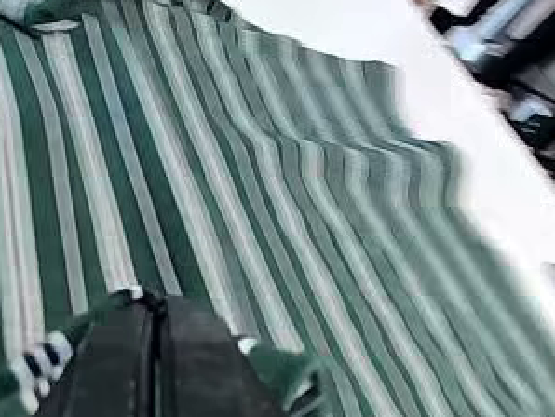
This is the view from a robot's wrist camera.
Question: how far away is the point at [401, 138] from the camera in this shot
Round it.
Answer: approx. 42 cm

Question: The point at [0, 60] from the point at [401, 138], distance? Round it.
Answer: approx. 28 cm

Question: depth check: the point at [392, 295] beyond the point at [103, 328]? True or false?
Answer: true

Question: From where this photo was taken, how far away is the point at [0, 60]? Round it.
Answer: approx. 22 cm

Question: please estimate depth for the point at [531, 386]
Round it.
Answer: approx. 33 cm

